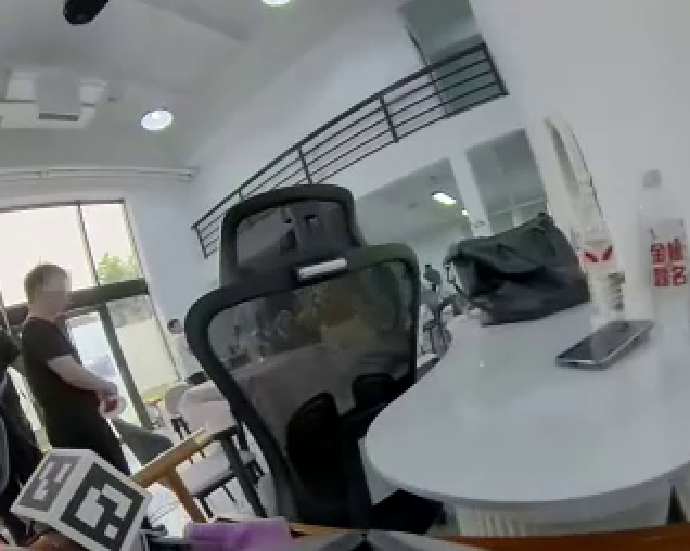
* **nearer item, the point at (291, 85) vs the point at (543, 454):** The point at (543, 454)
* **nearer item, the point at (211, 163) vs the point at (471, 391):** The point at (471, 391)
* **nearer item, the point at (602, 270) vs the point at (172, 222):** The point at (602, 270)
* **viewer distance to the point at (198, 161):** 6.05 meters
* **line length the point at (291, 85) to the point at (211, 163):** 2.01 meters
